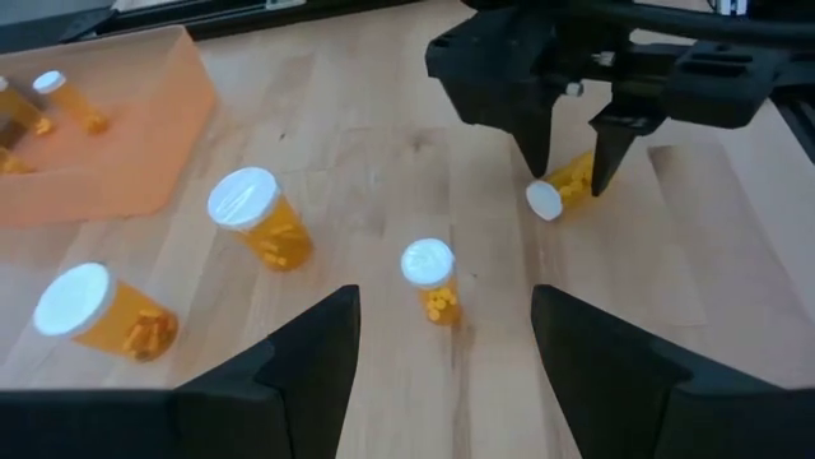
Which side should I shove the bottle seen at <250, 209> from, left or right, so it slides out of the frame across the closer side edge? -> right
Measuring distance in pixels from the image's bottom edge, which of the bottle seen at <250, 209> or the white cap seen at <78, 297> is farther? -> the bottle
Would the bottle seen at <250, 209> appear on the right or left if this photo were shown mirrored? -> right
